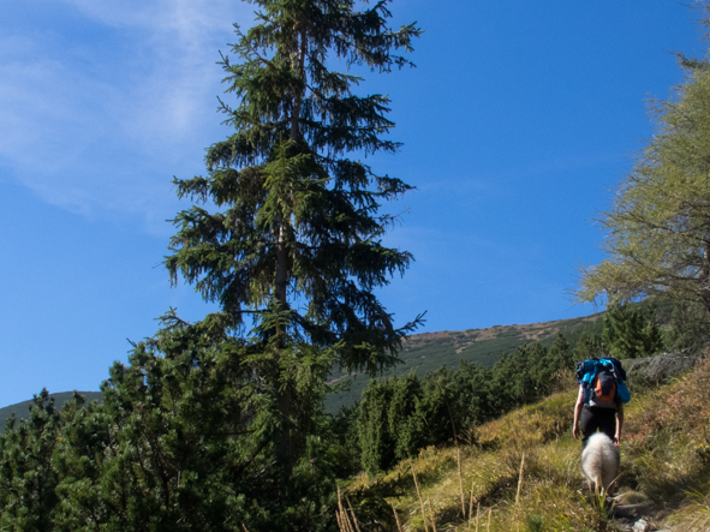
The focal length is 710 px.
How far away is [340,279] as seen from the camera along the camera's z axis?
13879mm

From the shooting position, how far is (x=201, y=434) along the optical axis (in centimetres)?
638

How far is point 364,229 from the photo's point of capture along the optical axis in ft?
45.7

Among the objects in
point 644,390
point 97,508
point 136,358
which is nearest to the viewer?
point 97,508

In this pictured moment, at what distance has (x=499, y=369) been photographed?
1680 inches

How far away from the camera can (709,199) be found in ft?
64.1

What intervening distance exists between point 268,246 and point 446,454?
233 inches

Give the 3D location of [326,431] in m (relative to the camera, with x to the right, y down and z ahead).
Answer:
(-0.39, 2.17, 9.50)

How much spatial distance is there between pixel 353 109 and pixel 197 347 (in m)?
8.47

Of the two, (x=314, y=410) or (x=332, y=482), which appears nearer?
(x=332, y=482)

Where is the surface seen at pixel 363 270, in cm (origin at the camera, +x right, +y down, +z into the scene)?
(15, 7, 1390)

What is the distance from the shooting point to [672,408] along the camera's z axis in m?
10.1

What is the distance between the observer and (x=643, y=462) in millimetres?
8482

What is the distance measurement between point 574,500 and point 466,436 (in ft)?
26.9

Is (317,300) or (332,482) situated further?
(317,300)

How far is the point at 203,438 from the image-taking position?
21.0ft

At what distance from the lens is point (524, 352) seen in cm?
4728

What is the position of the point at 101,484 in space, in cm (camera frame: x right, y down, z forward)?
(-203, 173, 571)

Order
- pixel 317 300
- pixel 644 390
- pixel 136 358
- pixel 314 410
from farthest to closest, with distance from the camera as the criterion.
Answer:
pixel 644 390 > pixel 317 300 > pixel 314 410 > pixel 136 358

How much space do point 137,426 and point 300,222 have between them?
7330 mm

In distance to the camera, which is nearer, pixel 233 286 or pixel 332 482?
pixel 332 482

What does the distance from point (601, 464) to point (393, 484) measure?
3.00 meters

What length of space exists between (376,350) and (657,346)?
24.8 metres
